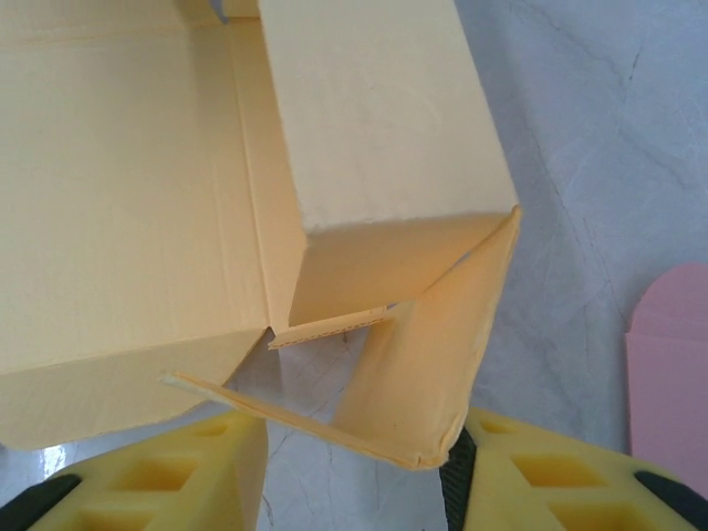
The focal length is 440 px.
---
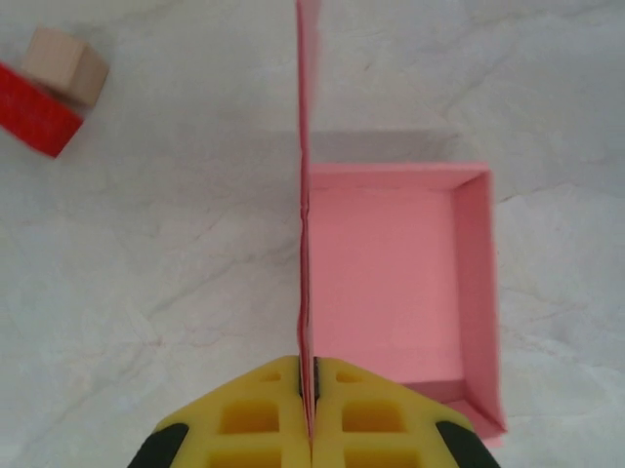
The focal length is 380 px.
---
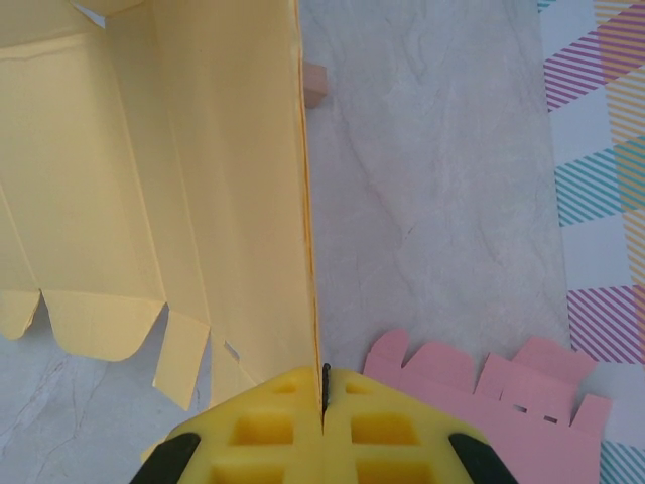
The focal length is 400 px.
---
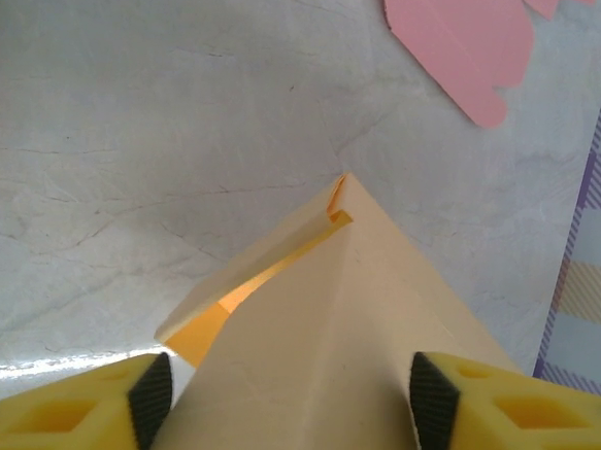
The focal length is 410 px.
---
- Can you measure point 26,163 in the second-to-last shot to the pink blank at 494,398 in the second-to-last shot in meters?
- 0.464 m
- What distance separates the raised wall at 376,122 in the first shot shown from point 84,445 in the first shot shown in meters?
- 0.156 m
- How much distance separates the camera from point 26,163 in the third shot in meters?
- 0.212 m
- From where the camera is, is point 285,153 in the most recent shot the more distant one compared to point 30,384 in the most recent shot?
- yes
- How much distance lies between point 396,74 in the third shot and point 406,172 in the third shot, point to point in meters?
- 0.123 m
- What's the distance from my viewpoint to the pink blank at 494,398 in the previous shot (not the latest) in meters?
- 0.430 m
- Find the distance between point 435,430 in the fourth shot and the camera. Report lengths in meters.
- 0.081 m
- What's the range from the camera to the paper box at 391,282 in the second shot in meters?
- 0.241 m
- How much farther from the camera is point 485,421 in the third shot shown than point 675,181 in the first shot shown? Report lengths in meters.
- 0.218 m
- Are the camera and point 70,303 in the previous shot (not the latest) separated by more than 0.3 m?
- no
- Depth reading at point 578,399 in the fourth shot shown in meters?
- 0.068 m
